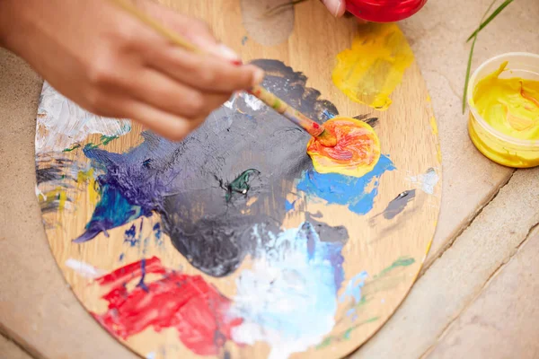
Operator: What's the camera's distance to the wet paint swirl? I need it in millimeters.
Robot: The wet paint swirl sits about 540 millimeters away.
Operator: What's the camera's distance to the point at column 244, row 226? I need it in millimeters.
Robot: The point at column 244, row 226 sits about 515 millimeters away.
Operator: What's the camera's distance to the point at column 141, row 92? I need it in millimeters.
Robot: The point at column 141, row 92 sits about 437 millimeters away.
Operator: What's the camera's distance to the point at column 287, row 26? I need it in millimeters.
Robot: The point at column 287, row 26 sits about 579 millimeters away.
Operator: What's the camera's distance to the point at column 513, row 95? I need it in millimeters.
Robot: The point at column 513, row 95 sits about 573 millimeters away.
